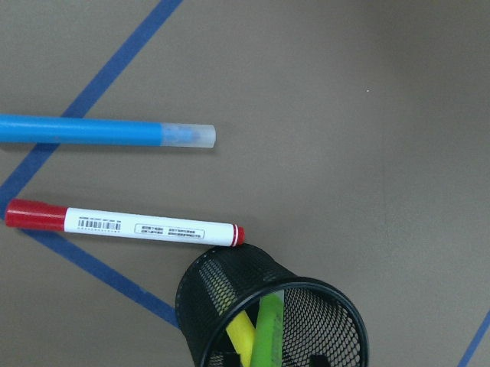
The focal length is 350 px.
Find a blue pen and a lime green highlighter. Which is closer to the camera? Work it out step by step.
Blue pen: pixel (17, 129), depth ~ 19.9 cm
Lime green highlighter: pixel (269, 328), depth ~ 17.1 cm
Depths: 17.1 < 19.9
Answer: lime green highlighter
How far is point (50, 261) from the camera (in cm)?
21.8
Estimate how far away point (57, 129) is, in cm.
20.5
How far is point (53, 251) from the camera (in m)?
0.22
